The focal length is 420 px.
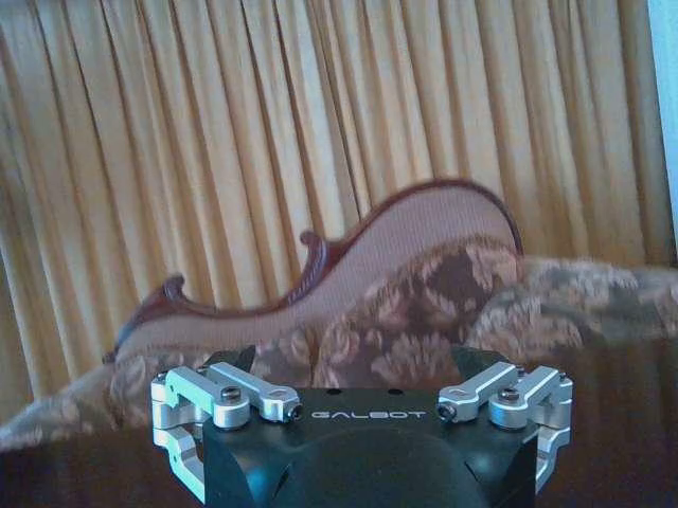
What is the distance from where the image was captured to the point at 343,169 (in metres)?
2.099

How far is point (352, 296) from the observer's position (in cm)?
154.4

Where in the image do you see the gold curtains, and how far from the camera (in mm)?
(266,139), 2096 mm

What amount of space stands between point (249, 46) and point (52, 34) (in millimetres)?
987

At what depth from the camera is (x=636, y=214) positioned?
6.956ft

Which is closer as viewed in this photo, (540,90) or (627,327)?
(627,327)

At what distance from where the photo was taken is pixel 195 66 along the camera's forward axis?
2068mm

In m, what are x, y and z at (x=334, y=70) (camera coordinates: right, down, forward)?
(0.000, -0.938, 2.073)

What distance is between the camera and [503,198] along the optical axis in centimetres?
213.4

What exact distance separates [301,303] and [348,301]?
196mm

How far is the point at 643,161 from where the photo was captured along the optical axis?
209.9 cm

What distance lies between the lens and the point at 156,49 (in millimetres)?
2065

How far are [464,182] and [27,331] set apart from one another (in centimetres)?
227.6

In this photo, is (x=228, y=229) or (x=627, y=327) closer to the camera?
(x=627, y=327)

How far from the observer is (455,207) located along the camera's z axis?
5.124 ft

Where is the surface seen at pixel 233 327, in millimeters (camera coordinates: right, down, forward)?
(-389, 274, 1606)

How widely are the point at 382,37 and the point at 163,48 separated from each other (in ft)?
3.622
